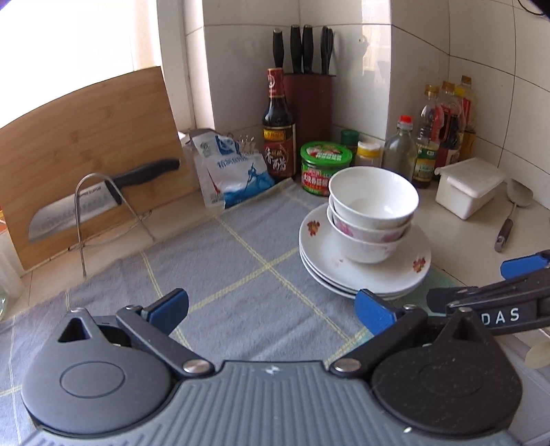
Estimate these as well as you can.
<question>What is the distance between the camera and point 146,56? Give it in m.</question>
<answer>0.447 m</answer>
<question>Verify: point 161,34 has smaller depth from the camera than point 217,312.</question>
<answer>No</answer>
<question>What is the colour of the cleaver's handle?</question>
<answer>Black</answer>
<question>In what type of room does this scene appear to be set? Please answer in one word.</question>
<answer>Kitchen</answer>
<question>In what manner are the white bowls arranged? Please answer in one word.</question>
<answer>Stacked</answer>
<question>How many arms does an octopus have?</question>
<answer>An octopus has eight arms.</answer>
